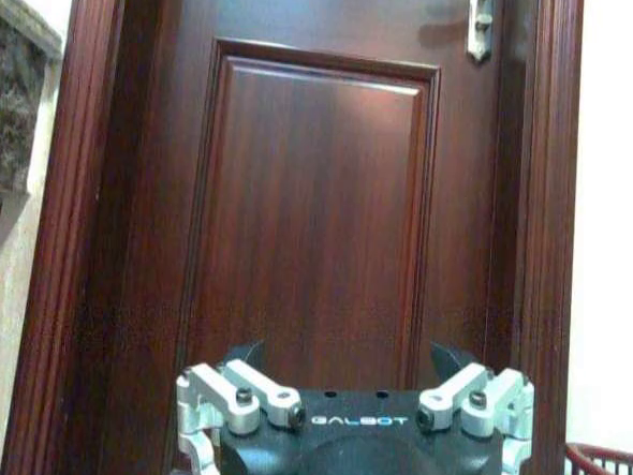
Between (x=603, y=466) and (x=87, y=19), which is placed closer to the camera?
(x=603, y=466)

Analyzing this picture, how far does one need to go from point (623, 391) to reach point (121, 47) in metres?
0.920

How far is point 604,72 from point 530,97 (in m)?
0.125

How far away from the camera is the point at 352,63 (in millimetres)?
682

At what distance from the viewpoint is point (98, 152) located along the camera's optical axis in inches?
23.01

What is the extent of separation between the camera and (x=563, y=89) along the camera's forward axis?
535 millimetres

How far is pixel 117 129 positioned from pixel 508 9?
0.741 metres

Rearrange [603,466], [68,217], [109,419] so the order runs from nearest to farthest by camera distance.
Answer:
[603,466]
[68,217]
[109,419]

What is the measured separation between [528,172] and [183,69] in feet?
2.120

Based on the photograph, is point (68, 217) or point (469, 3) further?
point (469, 3)

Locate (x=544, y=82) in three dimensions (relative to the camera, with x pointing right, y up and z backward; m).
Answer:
(0.370, 0.189, -0.544)

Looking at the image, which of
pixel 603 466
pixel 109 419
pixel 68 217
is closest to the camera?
pixel 603 466

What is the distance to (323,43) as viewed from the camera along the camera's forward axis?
0.688 metres

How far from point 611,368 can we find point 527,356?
13.5 centimetres

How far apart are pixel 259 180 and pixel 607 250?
601mm

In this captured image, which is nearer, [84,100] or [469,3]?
[84,100]

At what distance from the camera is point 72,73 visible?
1.925 ft

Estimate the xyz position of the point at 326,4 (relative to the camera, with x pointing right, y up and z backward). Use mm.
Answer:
(22, 350, -695)

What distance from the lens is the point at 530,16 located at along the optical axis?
1.879 ft

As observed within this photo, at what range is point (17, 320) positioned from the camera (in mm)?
570

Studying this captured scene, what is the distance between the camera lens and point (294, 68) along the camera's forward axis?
2.262 ft

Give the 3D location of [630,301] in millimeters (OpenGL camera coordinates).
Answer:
(493, -76, -521)

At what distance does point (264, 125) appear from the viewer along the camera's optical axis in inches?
27.02
